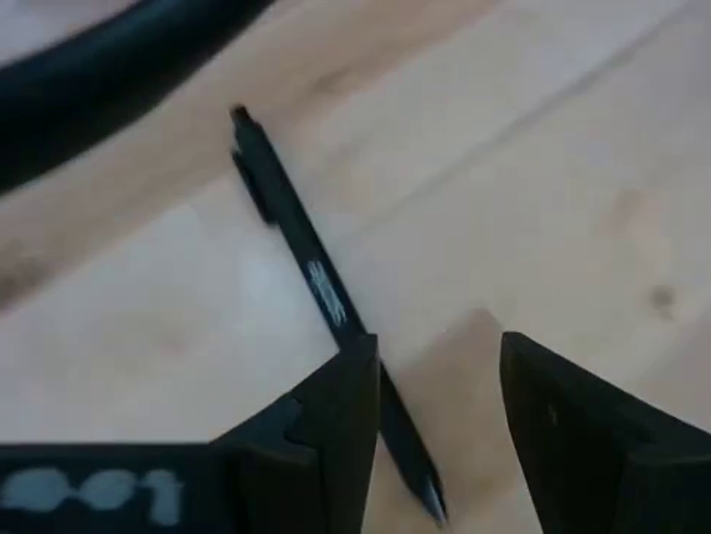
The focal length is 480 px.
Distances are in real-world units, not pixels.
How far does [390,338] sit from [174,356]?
0.220 feet

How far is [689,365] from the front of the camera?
143 mm

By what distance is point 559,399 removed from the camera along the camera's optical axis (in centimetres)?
7.4

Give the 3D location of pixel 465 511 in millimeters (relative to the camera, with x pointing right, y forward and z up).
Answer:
(32, 137, -71)

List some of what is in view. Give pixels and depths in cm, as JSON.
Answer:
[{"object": "black pen", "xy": [313, 275], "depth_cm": 14.9}]

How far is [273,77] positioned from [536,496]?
0.16 meters

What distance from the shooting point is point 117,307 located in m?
0.16

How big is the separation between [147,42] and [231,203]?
2.87 inches

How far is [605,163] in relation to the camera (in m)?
0.16

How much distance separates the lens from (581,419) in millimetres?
67

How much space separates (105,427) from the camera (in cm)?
14.9

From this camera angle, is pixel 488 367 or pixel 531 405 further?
pixel 488 367

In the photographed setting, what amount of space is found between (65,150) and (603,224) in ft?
0.61

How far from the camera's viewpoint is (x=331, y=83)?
0.576 feet

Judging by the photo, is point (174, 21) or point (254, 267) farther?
point (174, 21)

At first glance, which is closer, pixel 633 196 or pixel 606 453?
pixel 606 453

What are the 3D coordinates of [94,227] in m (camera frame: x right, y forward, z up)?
(-0.085, 0.166, 0.013)

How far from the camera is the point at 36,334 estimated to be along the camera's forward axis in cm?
15.8
